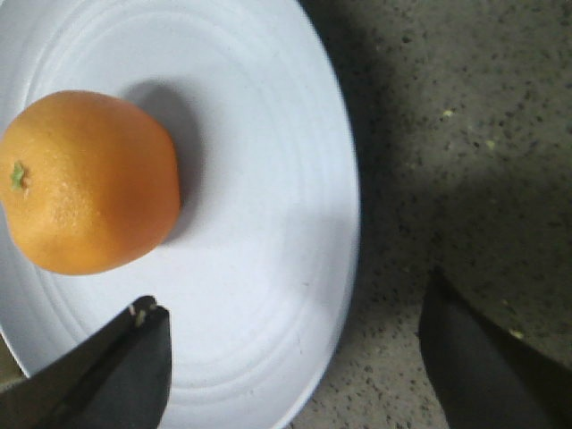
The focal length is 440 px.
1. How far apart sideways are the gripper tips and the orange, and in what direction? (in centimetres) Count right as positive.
-7.0
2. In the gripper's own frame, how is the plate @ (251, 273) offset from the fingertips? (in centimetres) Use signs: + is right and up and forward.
(-1.7, -2.4, 6.9)
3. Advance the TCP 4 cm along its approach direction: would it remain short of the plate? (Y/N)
Y
